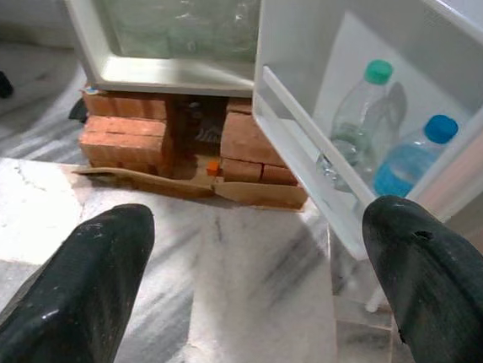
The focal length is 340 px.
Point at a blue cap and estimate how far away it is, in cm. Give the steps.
Location: (440, 130)
Edges: (432, 141), (449, 118)
Apparent size = sqrt((449 - 432)^2 + (141 - 118)^2) = 29 px
Real size ≈ 2.7 cm
Depth = focal length * real size / apparent size = 340 * 2.7 / 29 = 31.7 cm
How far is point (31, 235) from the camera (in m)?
0.829
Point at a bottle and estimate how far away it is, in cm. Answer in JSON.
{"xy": [410, 159], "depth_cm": 36.9}
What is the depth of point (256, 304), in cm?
76.3
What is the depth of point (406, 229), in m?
0.078
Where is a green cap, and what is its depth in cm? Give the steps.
Location: (378, 73)
Edges: (366, 68), (390, 76)
Apparent size = sqrt((390 - 366)^2 + (76 - 68)^2) = 25 px
Real size ≈ 2.9 cm
Depth = focal length * real size / apparent size = 340 * 2.9 / 25 = 39.4 cm
